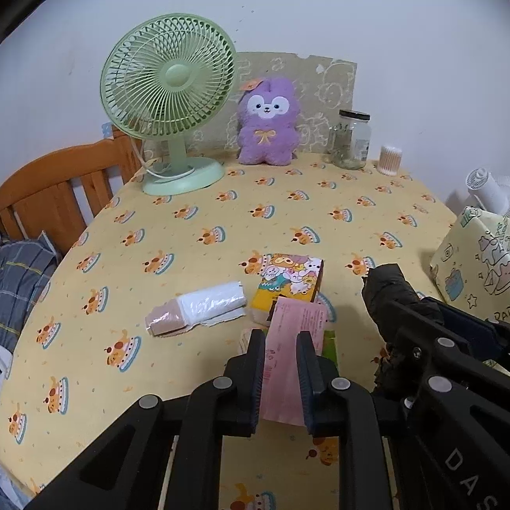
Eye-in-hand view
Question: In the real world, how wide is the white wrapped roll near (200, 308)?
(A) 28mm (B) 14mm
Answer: (A) 28mm

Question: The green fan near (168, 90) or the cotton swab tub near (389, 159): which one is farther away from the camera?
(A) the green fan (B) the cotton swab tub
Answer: (B) the cotton swab tub

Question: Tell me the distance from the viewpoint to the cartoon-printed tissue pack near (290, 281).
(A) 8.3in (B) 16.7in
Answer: (A) 8.3in

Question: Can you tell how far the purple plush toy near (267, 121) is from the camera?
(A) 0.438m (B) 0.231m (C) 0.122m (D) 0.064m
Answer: (A) 0.438m

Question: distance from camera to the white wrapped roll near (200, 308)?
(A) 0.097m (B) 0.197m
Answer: (B) 0.197m

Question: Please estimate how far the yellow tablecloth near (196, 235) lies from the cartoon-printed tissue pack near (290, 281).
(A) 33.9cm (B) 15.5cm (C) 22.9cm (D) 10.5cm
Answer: (B) 15.5cm

